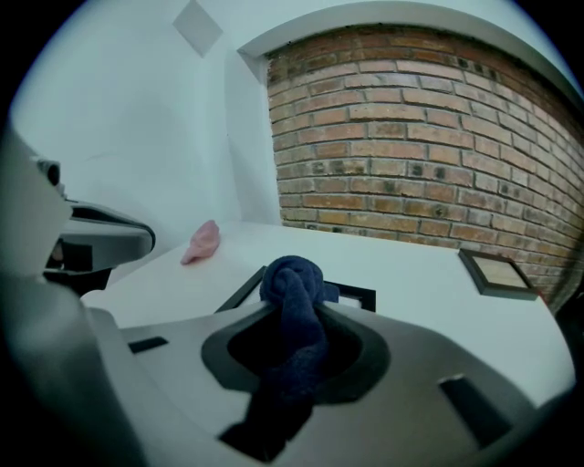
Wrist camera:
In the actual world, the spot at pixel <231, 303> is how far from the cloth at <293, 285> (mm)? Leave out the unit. 88
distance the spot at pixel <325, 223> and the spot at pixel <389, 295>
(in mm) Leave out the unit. 411
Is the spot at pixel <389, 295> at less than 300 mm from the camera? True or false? true
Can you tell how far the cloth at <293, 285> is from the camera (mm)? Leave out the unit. 100
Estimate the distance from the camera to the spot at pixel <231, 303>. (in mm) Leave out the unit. 136
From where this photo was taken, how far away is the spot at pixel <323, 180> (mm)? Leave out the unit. 470
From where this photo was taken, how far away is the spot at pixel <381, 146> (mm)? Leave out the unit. 342
